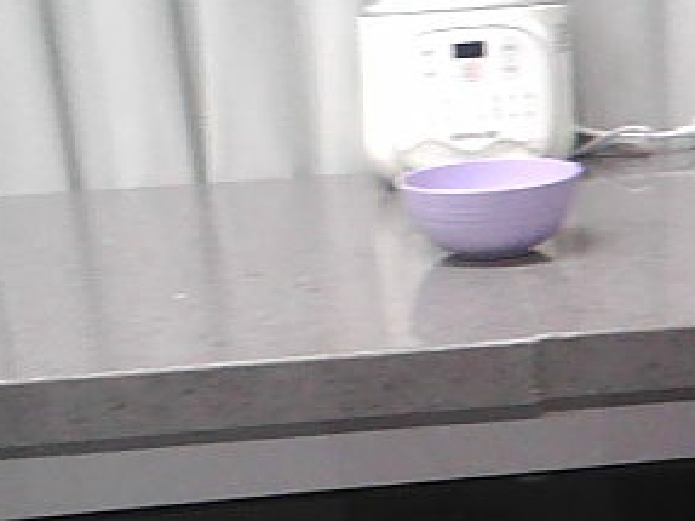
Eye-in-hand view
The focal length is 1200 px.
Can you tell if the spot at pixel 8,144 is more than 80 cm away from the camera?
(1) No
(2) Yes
2

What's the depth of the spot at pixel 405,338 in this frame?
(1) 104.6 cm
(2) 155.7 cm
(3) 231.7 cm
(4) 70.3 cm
4

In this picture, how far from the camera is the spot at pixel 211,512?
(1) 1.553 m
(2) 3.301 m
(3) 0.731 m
3

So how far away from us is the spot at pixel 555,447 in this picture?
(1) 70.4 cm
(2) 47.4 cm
1

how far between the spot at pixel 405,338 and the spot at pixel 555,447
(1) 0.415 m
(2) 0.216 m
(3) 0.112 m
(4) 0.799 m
3

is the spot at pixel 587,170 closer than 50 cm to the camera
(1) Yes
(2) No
2

